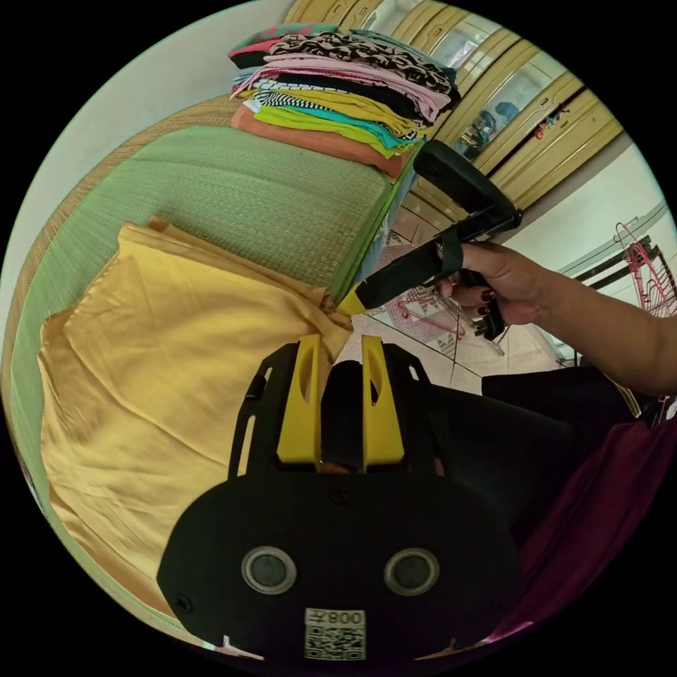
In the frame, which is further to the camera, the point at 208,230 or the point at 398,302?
the point at 398,302

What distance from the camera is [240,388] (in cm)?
22.1

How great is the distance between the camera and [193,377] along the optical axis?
0.683ft

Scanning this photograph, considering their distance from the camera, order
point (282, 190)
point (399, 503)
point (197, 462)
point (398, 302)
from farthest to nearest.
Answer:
point (398, 302) > point (282, 190) > point (197, 462) > point (399, 503)

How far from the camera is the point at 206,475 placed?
0.589ft

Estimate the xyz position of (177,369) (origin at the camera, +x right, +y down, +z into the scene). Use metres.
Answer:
(-0.211, 0.033, 0.205)

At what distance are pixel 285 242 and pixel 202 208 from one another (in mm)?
215

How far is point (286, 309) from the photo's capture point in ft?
0.813

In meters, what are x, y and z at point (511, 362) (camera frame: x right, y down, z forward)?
(1.719, 0.186, 1.533)

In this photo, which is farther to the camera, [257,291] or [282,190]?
[282,190]

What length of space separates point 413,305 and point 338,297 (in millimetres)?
1179

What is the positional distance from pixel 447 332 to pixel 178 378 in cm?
155.3

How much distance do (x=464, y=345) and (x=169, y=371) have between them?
1.700 m

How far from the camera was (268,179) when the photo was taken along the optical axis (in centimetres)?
35.5

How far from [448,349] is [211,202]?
152.8cm

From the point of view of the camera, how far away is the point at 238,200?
0.318 metres

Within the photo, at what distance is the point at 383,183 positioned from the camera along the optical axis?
0.435 metres

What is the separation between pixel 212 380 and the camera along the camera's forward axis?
21.4 cm

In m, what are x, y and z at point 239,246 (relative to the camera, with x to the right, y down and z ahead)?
(-0.168, -0.162, 0.283)

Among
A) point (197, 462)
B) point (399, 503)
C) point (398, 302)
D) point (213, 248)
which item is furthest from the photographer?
point (398, 302)

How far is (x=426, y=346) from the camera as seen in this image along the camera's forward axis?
4.215 feet

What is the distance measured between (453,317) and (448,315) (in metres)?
0.065
